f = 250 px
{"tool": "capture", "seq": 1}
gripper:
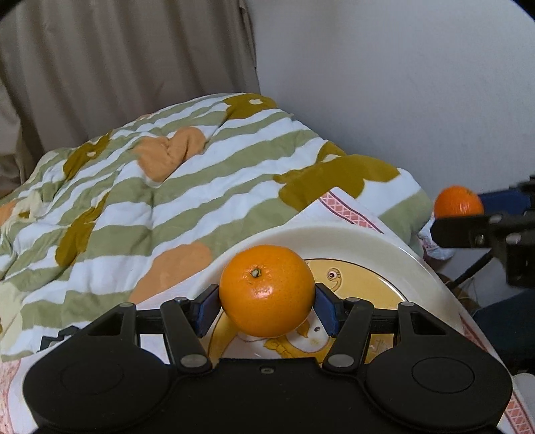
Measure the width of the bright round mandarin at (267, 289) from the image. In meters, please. around 0.054 meters
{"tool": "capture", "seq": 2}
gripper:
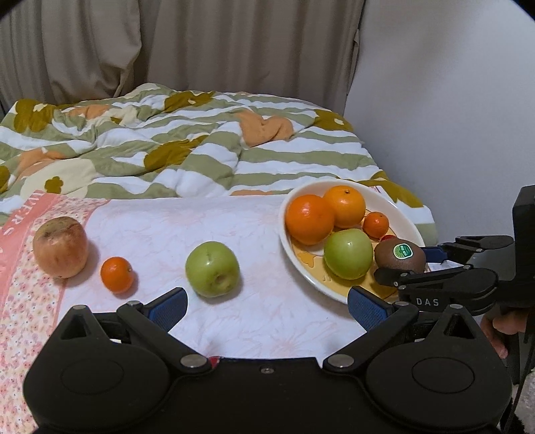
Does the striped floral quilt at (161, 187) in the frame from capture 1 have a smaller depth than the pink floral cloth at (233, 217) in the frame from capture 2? no
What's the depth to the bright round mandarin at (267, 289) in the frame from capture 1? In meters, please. around 0.126 meters
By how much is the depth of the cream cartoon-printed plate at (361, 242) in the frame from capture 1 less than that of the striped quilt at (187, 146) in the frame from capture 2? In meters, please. 0.505 meters
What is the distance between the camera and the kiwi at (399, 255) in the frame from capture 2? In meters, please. around 0.233 meters
